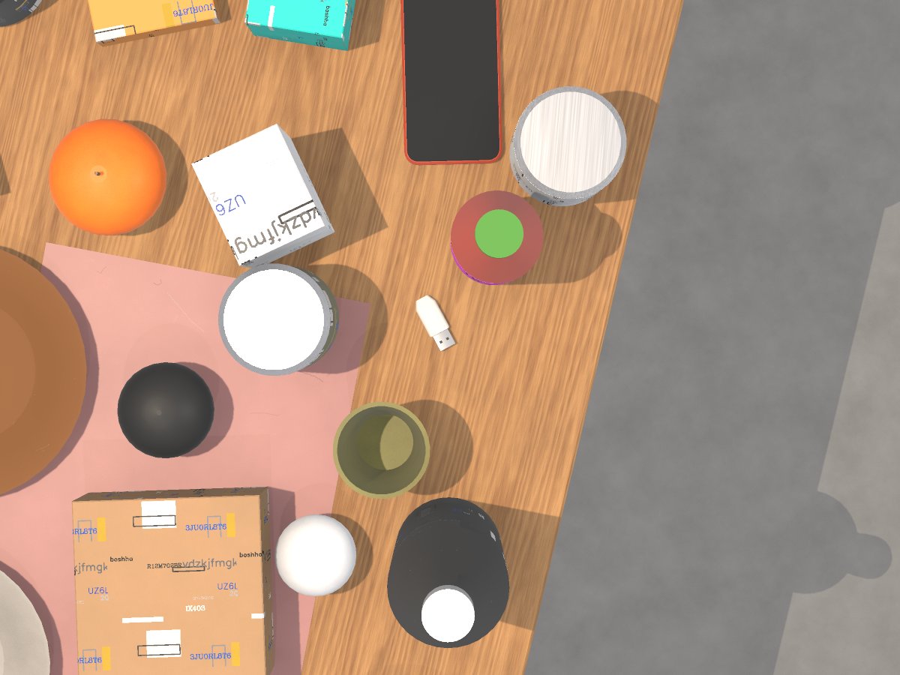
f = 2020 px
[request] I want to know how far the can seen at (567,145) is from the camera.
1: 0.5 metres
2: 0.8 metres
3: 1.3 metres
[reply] 3
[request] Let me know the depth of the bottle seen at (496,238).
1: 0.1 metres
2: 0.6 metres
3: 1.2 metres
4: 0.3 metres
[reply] 3
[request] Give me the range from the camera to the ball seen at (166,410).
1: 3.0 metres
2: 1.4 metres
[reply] 2
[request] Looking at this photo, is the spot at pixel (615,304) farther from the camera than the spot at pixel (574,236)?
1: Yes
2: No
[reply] 1
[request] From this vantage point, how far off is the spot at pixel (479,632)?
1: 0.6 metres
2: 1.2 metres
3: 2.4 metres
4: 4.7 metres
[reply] 2
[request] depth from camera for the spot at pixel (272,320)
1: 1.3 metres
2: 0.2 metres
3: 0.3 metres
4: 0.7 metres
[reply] 1
